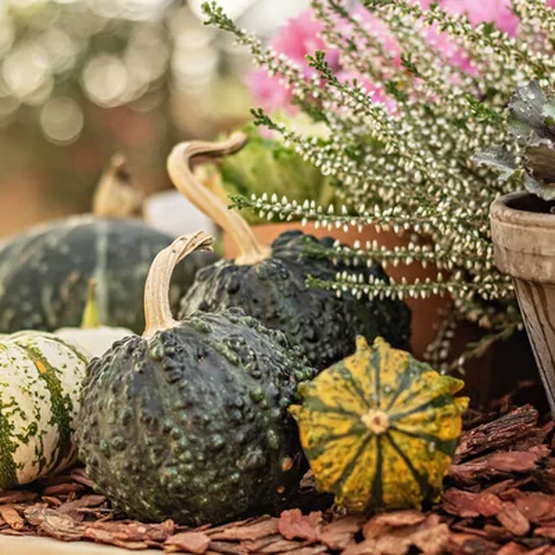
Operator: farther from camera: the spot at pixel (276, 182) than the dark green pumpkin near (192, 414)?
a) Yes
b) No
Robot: a
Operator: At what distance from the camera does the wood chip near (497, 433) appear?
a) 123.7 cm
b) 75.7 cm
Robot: b
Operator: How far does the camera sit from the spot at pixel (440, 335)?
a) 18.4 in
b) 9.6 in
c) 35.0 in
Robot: c
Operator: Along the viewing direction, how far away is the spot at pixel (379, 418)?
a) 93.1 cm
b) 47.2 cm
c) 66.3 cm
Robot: c
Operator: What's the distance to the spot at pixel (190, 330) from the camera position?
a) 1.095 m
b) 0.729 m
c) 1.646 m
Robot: b
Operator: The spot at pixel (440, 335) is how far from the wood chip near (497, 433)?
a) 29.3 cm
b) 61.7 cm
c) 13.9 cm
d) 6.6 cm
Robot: c
